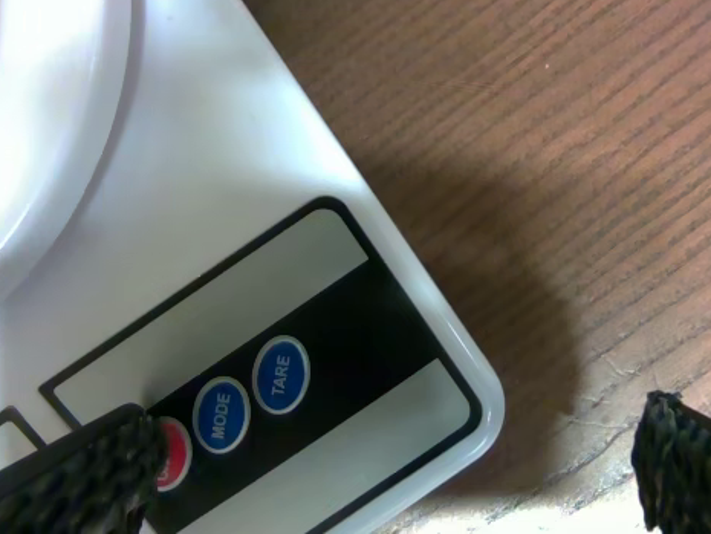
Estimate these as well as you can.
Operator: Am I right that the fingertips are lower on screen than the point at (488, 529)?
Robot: No.
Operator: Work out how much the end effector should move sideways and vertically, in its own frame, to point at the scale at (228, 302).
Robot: Left: 1.2 in, up: 0.9 in.
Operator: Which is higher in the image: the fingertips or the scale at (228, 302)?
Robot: The scale at (228, 302).
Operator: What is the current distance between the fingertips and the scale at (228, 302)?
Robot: About 1.6 in.
